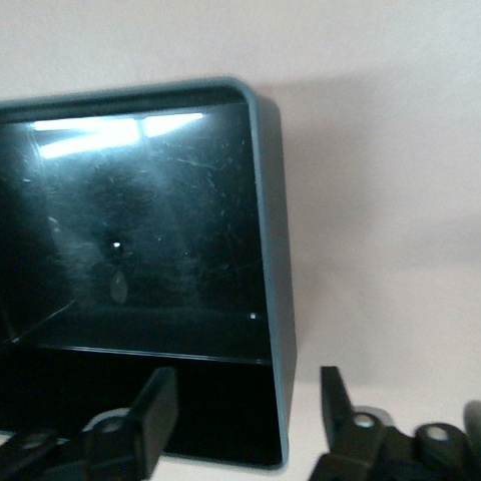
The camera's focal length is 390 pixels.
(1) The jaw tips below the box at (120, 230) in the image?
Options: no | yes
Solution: yes
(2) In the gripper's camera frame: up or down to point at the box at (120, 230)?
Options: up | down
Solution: up
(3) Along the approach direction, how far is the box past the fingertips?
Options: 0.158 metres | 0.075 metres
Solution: 0.158 metres
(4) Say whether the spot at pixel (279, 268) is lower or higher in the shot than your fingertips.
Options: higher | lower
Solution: higher
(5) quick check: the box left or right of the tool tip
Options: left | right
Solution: left
